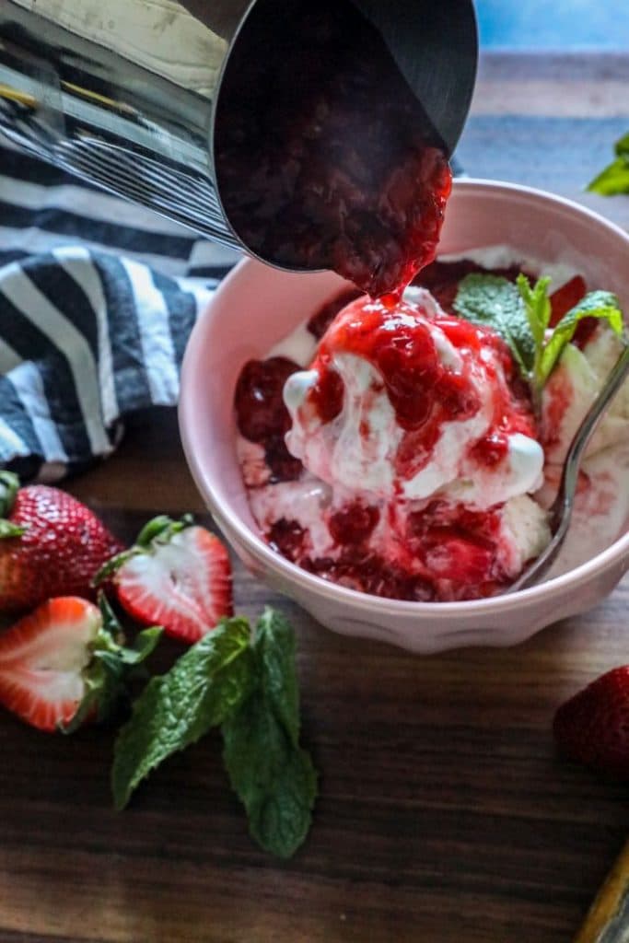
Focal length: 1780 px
the halved strawberry near (174, 578) width (real): 3.6 centimetres
the mint sprig near (243, 718) width estimate: 5.8 centimetres
the vanilla ice cream scoop near (414, 408) grip opening: 7.1 centimetres
length of the strawberry leaves near (110, 668): 3.6 centimetres
measured distance the mint sprig near (243, 718) to the halved strawberry near (174, 578): 5.1 centimetres
the mint leaf near (272, 745) real-world length: 6.8 centimetres
estimated depth of the vanilla ice cream scoop near (414, 408): 48.0 centimetres
